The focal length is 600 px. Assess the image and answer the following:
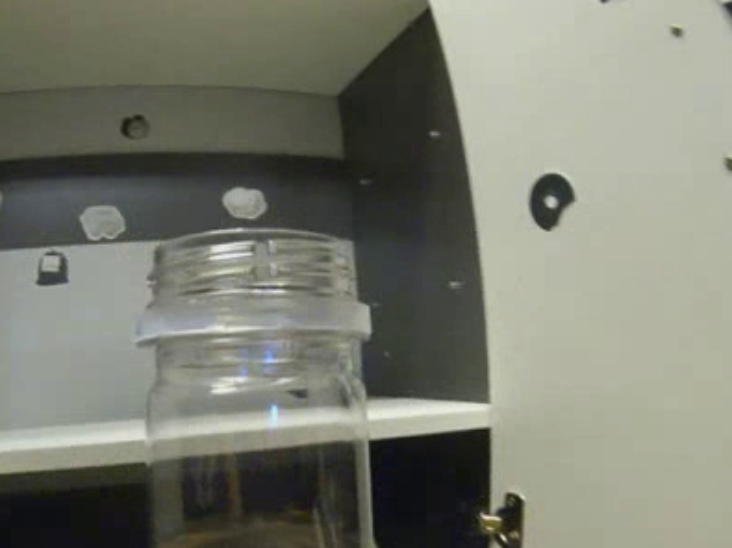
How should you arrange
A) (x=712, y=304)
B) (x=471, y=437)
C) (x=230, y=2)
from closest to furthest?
(x=712, y=304)
(x=471, y=437)
(x=230, y=2)

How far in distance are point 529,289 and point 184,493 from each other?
33.3 centimetres

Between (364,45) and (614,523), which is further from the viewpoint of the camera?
(364,45)

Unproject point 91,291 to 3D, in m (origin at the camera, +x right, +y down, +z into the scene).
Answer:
(-0.279, 0.009, 0.567)

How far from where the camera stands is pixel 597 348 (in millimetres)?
328

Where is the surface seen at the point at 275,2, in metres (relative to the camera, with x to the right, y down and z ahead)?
(-0.074, -0.315, 0.534)

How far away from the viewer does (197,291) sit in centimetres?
9.3

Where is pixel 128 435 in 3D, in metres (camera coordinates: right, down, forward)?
(-0.147, 0.110, 0.331)

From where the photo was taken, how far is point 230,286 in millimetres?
93

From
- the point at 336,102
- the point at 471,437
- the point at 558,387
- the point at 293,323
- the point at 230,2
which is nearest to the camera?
the point at 293,323

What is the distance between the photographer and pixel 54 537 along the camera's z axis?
468mm

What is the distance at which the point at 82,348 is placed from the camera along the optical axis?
55.0cm

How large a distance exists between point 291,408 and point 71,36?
1.966 feet

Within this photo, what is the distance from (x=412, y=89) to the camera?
1.873ft

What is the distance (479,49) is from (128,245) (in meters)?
0.407

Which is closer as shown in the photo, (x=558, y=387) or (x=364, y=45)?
(x=558, y=387)

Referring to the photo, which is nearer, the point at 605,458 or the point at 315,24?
the point at 605,458

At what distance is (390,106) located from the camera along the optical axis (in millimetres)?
614

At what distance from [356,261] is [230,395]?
1.947ft

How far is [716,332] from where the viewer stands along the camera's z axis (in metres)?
0.252

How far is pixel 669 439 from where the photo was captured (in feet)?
0.883

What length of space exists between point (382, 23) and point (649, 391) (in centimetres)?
49.2

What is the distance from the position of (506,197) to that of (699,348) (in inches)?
7.58
